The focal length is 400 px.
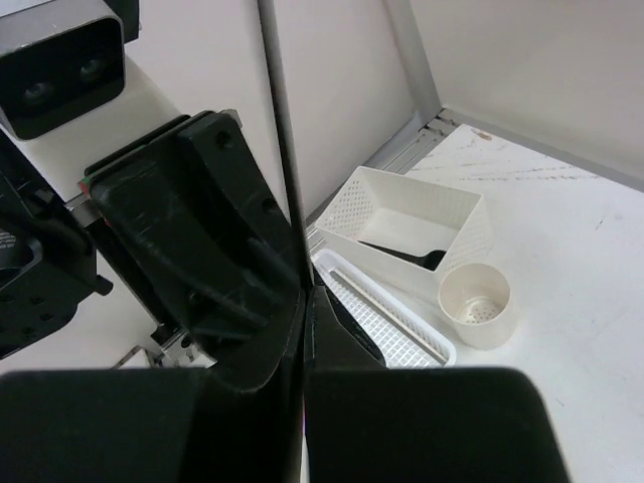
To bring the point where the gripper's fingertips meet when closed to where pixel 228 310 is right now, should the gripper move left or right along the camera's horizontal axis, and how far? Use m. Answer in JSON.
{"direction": "left", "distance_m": 0.033}

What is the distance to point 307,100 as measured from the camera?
2.275 ft

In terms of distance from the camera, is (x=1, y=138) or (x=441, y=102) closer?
(x=1, y=138)

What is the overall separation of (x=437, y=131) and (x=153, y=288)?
680mm

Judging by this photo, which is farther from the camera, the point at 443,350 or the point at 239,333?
the point at 443,350

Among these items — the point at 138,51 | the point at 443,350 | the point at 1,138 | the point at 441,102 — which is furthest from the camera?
the point at 441,102

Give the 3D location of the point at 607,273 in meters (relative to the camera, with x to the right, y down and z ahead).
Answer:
(0.327, 0.033, 0.454)

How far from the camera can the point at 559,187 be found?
54.3cm

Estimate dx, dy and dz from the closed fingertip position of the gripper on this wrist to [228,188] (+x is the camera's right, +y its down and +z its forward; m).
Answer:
(-0.032, -0.041, 0.006)

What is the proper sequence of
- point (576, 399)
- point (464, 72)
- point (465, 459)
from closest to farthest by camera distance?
point (465, 459), point (576, 399), point (464, 72)

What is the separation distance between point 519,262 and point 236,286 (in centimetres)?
45.2

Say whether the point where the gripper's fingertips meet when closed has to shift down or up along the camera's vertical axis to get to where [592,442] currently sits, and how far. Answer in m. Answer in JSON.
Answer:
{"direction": "down", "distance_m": 0.170}

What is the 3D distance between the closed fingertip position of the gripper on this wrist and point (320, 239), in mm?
552

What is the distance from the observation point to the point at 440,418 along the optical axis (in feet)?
0.10

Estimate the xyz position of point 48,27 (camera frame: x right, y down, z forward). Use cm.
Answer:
(-7.8, -6.2, 11.2)

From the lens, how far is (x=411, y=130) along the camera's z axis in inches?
32.86

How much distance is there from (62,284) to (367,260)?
15.23 inches

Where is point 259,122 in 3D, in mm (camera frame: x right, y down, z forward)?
(-108, -204, 663)

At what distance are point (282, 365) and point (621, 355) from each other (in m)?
0.46

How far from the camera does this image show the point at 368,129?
805mm

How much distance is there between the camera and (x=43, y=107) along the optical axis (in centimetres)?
13.2

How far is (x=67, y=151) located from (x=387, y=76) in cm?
72.2

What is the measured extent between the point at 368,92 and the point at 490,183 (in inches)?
12.04

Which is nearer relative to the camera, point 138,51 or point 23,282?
point 23,282

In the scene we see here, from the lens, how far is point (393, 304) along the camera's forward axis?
0.51m

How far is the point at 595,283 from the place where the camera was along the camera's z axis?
1.489 feet

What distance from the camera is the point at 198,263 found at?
0.497 ft
